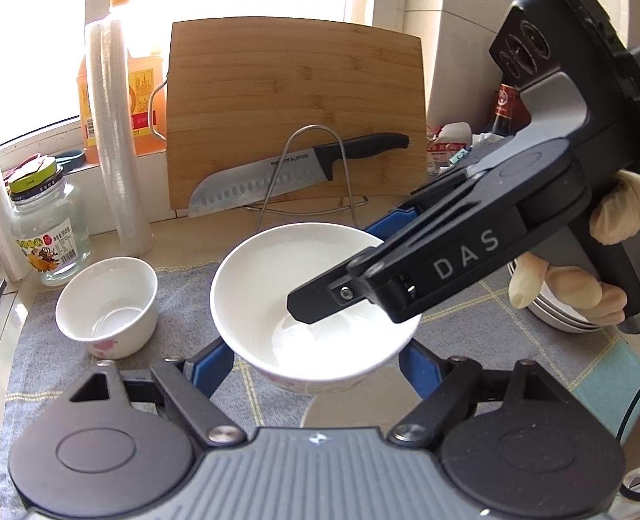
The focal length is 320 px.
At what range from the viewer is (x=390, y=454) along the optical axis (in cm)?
5.2

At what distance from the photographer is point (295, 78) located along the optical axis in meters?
0.344

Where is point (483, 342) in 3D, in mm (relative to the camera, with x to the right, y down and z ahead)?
(169, 84, 286)

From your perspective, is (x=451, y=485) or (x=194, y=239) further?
(x=194, y=239)

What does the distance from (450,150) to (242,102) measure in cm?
35.6

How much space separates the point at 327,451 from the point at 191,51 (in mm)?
411

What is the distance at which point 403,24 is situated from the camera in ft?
1.524

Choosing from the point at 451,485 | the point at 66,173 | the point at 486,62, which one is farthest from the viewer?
the point at 486,62

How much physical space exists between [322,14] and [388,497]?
682 mm

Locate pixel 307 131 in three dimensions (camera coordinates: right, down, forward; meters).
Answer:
(-0.015, -0.155, 0.360)

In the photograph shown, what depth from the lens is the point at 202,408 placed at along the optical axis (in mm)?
68

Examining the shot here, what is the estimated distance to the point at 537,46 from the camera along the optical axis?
78 mm

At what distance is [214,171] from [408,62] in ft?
1.014

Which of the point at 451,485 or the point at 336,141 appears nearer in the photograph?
the point at 451,485

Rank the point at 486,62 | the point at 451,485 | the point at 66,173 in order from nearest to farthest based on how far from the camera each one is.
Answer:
the point at 451,485, the point at 66,173, the point at 486,62

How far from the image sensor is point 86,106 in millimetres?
296

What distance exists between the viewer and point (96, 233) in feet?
1.282

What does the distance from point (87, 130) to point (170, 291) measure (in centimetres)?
26.4

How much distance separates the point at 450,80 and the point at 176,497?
2.015ft

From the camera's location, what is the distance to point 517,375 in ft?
0.257

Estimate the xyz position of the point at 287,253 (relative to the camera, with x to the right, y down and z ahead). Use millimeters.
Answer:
(-20, -4, 190)

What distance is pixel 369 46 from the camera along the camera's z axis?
355 mm

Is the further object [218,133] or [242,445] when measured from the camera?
[218,133]
